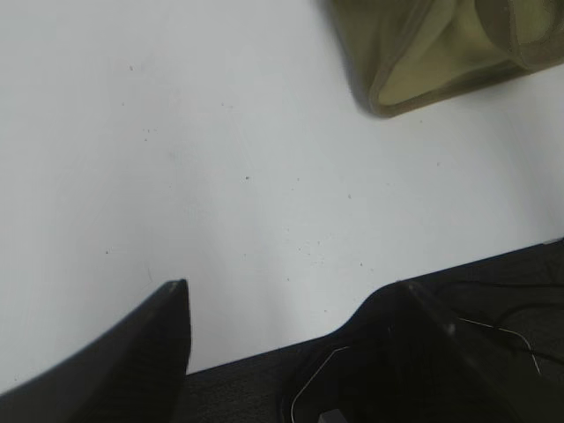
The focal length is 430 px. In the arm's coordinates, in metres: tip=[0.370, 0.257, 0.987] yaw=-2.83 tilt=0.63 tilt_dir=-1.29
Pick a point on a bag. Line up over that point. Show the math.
Bag: at (424, 62)
Going straight down, the gripper lands at: (278, 313)
Gap right in the image ≈ 0.105 m
Gap up in the image ≈ 0.183 m
Image right, in the arm's axes = (cos(yaw), sin(yaw)) = (cos(-2.83), sin(-2.83)) = (-0.952, -0.307)
Image up, in the arm's axes = (-sin(yaw), cos(yaw)) = (0.307, -0.952)
Move = gap right × image right + gap up × image up = 0.105 × (-0.952, -0.307) + 0.183 × (0.307, -0.952) = (-0.044, -0.206) m
Goal = tip + move = (0.370, 0.257) + (-0.044, -0.206) = (0.326, 0.051) m
Length of the move = √((-0.044)² + (-0.206)²) = 0.211 m
Lined up already (within 0.02 m)? 0.211 ≥ 0.02, so no
